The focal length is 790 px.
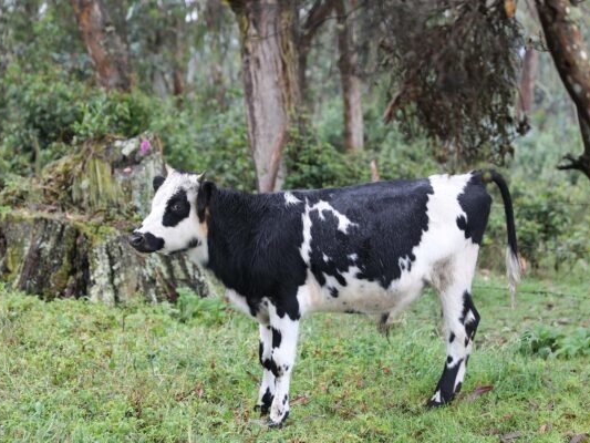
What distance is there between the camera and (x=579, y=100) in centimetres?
353

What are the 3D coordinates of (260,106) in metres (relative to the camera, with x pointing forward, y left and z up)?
(12.18, 0.53, 1.77)

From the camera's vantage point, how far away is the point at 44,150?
44.6 ft

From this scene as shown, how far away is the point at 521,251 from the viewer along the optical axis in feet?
41.9

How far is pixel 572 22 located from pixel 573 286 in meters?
9.14

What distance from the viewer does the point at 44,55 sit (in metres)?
19.6

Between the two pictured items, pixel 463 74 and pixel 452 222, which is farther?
pixel 463 74

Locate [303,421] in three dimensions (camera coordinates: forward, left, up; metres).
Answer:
(5.37, -0.06, -1.36)

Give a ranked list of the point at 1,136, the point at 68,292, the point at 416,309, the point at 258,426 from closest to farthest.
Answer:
the point at 258,426 → the point at 68,292 → the point at 416,309 → the point at 1,136

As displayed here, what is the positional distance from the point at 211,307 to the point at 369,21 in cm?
524

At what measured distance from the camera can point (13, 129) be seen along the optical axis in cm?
1445

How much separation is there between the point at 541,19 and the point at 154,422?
3.31m

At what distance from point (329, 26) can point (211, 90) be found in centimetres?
492

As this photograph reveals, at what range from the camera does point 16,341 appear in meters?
6.57

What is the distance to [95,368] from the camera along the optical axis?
601 centimetres

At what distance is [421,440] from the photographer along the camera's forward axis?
5054 mm

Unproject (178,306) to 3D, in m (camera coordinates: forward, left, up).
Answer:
(8.23, 1.21, -0.88)

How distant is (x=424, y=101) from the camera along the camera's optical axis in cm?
957

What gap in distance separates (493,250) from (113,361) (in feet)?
27.3

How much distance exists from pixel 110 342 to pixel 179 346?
62 cm

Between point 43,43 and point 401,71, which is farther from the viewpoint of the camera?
point 43,43

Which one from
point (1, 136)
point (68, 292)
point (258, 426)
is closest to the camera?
point (258, 426)

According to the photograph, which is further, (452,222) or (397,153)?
(397,153)
